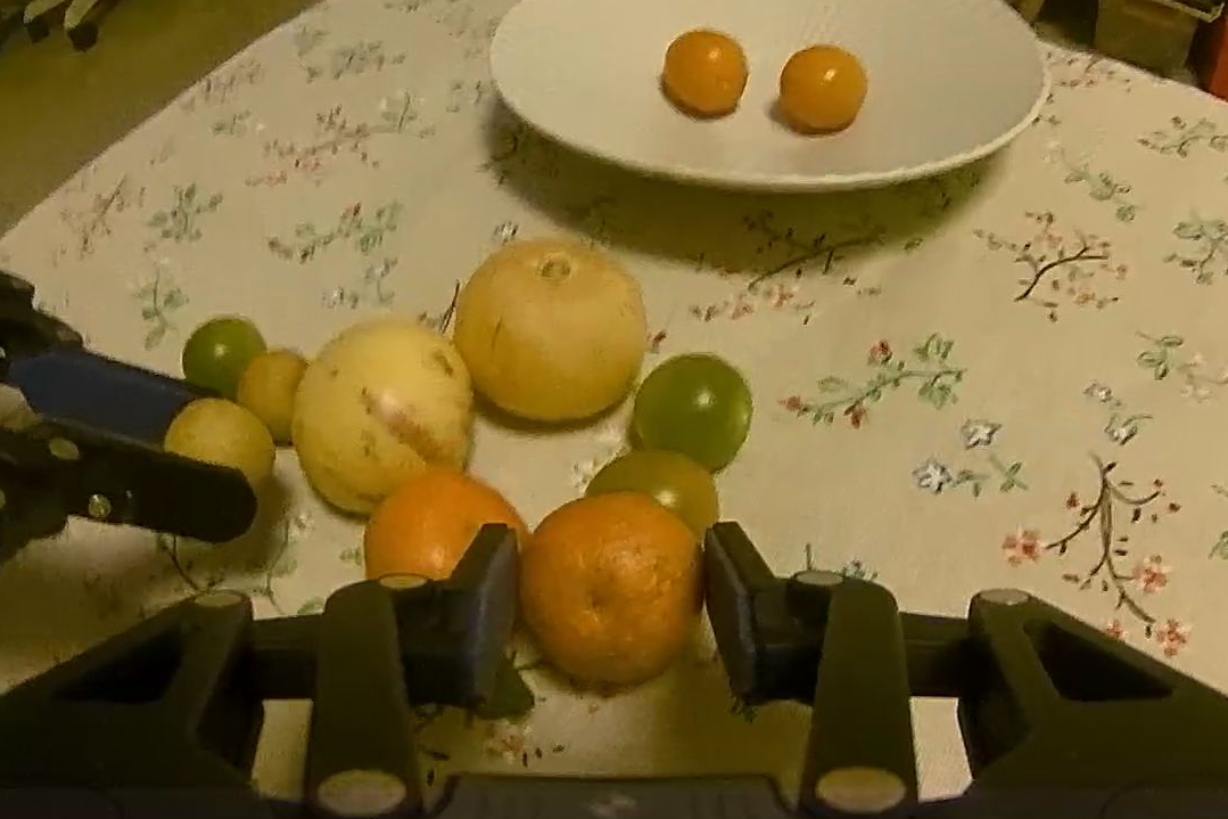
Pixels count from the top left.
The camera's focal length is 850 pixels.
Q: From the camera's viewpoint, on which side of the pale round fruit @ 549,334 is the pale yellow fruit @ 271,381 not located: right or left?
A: right
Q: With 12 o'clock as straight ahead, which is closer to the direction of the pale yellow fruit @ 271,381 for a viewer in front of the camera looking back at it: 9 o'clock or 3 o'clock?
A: 3 o'clock
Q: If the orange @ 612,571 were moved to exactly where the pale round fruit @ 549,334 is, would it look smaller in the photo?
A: yes
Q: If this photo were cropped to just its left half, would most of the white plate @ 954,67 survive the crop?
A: no
